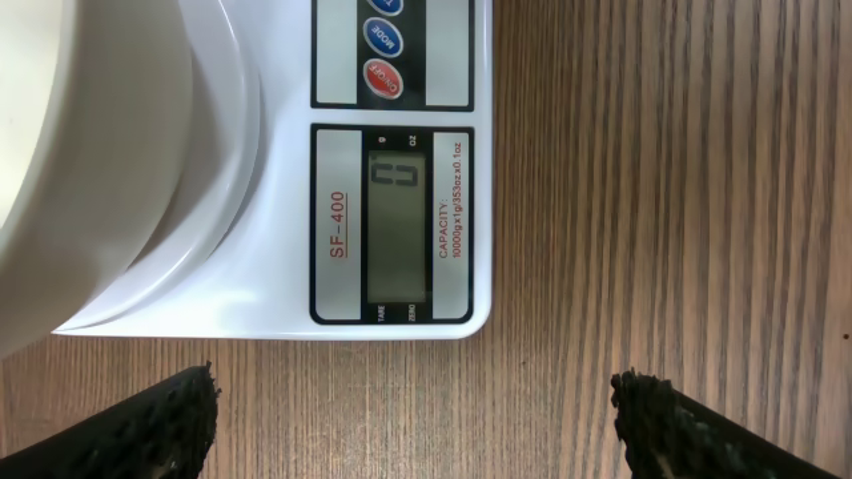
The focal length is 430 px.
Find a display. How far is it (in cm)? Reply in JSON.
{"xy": [397, 166], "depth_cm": 14.8}
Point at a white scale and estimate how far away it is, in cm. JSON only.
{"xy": [321, 244], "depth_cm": 14.6}
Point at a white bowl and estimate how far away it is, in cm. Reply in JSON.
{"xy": [99, 184], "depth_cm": 7.9}
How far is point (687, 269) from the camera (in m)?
0.16
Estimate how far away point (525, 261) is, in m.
0.17
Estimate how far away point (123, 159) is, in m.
0.08
